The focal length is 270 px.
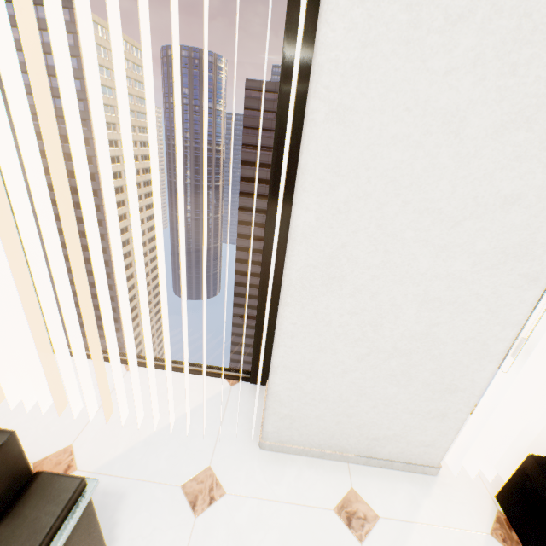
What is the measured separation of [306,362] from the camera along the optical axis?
1273 mm

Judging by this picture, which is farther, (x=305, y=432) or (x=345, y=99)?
(x=305, y=432)

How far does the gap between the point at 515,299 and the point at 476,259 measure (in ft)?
0.82

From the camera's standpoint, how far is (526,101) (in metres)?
0.80

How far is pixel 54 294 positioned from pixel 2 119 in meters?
41.6

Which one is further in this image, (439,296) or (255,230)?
(255,230)

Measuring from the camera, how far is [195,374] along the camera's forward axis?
6.48 feet

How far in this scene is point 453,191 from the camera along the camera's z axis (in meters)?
0.92

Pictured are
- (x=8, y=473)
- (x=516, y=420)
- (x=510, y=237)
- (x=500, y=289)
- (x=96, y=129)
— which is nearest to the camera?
(x=8, y=473)

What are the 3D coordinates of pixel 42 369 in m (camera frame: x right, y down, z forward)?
(-1.58, 0.66, 1.87)

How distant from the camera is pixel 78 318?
76.6 metres

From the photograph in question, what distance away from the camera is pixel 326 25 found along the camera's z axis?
768 mm

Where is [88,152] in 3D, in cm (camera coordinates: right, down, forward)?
(-3905, -2552, 5772)

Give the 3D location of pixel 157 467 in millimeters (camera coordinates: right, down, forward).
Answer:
(-594, 1002, 1403)

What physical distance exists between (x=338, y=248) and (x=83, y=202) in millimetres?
76986

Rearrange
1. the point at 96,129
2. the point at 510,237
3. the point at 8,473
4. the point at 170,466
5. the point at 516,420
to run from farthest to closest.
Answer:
1. the point at 96,129
2. the point at 516,420
3. the point at 170,466
4. the point at 510,237
5. the point at 8,473

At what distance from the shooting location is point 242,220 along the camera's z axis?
59125 mm

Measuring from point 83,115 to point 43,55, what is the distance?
36.0 feet

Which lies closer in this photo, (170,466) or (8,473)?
(8,473)

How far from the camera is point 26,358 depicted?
194 centimetres

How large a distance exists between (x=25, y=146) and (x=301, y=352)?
8252 centimetres

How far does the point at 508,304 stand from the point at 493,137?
25.0 inches

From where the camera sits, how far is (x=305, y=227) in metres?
1.01
